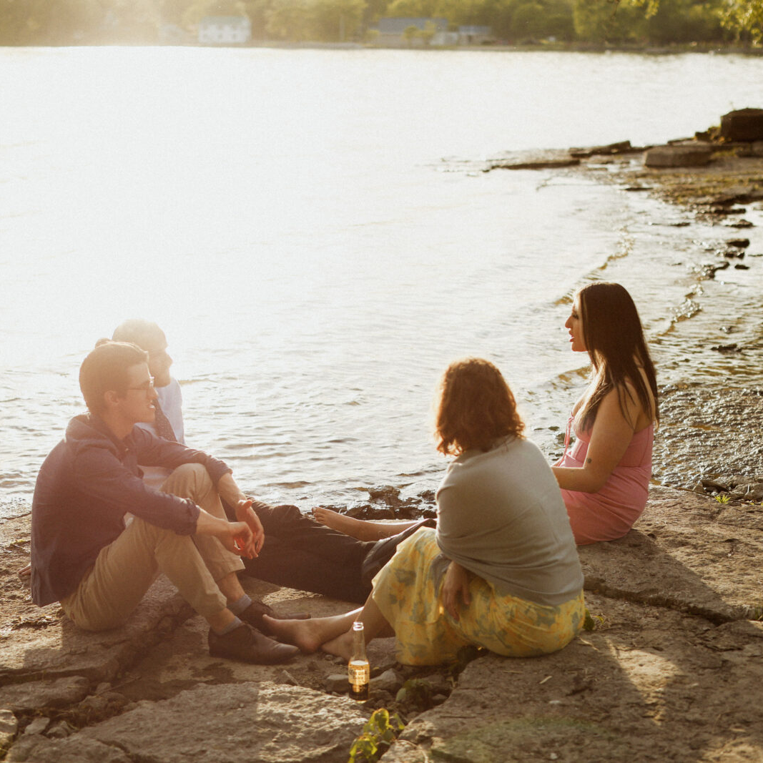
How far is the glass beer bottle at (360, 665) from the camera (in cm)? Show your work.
Edge pixels: (359, 620), (358, 700)
Physical size: about 31.8 cm
Apparent size = sqrt((359 - 358)^2 + (700 - 620)^2) = 80 px
Focal length: about 910 px
Depth = focal length * physical size / apparent size = 910 * 31.8 / 80 = 361.7 cm
